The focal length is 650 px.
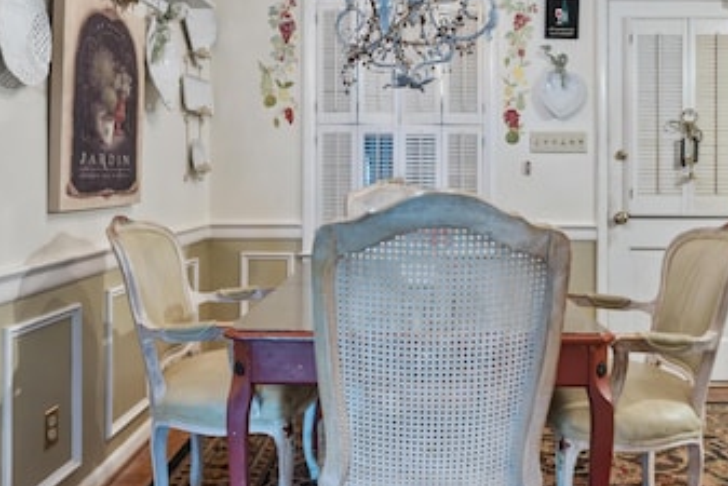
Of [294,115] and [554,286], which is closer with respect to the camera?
[554,286]

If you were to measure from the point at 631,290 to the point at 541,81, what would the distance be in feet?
4.16

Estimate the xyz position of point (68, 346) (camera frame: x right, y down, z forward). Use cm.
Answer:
(-97, 33, 229)

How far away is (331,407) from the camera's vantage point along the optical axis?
1.39 meters

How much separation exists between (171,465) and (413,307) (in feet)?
5.79

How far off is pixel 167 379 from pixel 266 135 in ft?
5.89

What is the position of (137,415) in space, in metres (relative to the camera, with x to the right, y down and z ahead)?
(-0.92, 0.69, 2.85)

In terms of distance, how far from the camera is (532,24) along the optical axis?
342 centimetres

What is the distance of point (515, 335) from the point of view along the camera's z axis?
133cm

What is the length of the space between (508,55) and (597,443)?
2.41 meters

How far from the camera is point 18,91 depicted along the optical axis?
6.36 ft

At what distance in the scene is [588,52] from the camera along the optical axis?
341cm

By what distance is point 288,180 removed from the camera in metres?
3.65

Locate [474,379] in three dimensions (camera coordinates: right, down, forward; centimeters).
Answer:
(23, 27, 135)

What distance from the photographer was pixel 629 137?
11.3 feet

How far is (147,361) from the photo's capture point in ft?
6.62

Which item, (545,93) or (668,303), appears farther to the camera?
(545,93)

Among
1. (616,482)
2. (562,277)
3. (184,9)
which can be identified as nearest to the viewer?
(562,277)

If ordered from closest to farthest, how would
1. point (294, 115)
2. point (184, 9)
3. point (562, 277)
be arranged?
point (562, 277) → point (184, 9) → point (294, 115)

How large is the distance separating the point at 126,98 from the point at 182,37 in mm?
763

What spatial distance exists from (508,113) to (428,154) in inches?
19.4

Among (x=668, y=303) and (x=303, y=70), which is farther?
(x=303, y=70)

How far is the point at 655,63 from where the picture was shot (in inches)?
134
